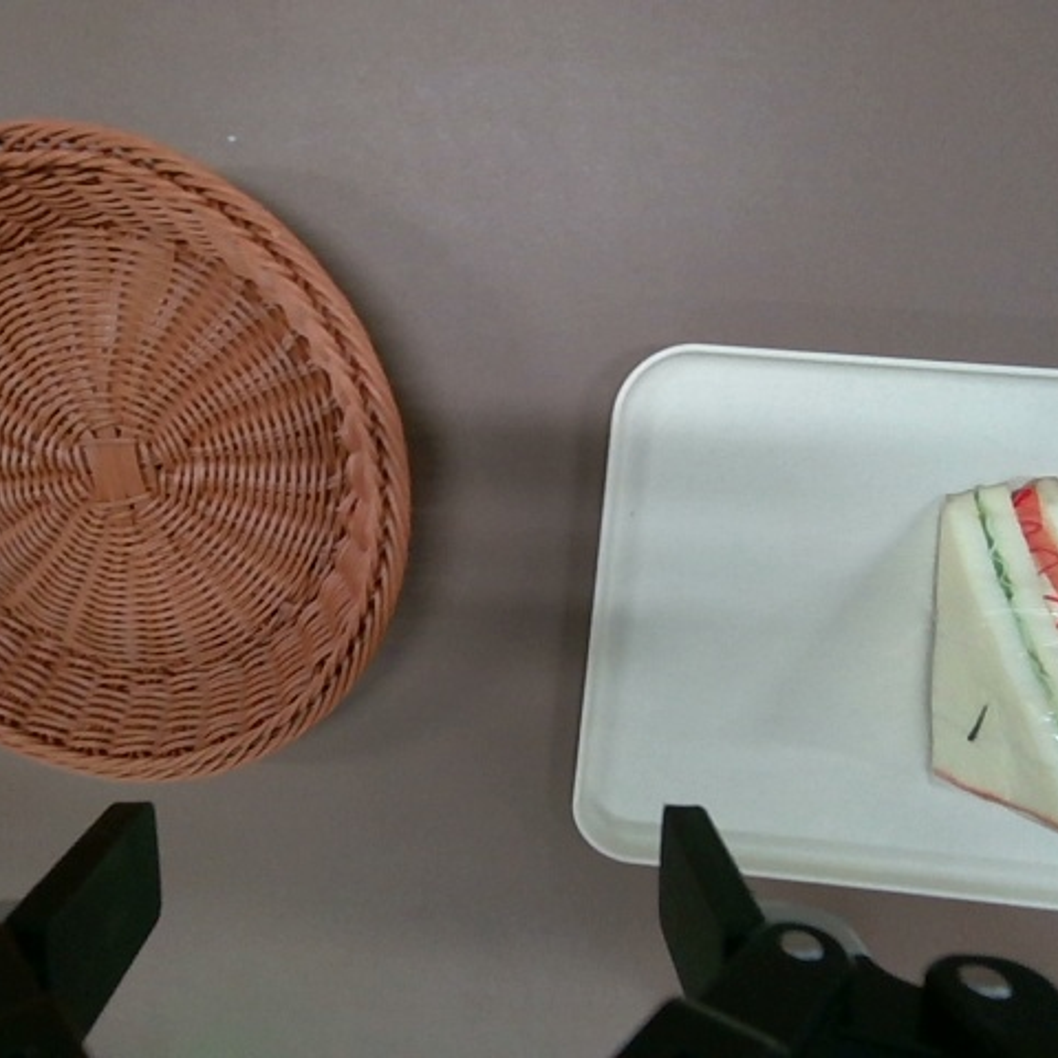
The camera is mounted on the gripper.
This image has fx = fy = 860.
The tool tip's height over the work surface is 25.6 centimetres.
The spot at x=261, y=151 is 0.0 centimetres above the work surface.
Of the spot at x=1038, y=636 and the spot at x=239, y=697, the spot at x=1038, y=636 is higher.
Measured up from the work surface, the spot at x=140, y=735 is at 4.1 centimetres.
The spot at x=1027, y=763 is 8.1 centimetres above the work surface.
